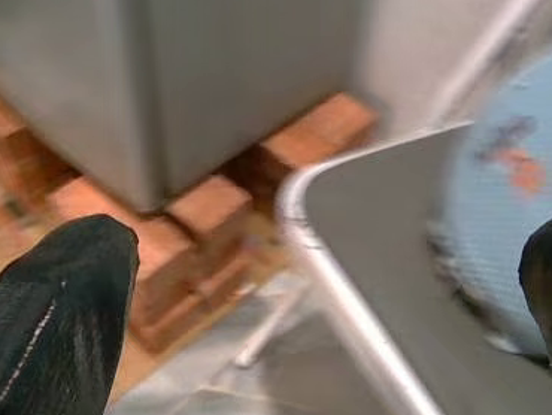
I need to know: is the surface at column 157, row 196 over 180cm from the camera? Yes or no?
No.
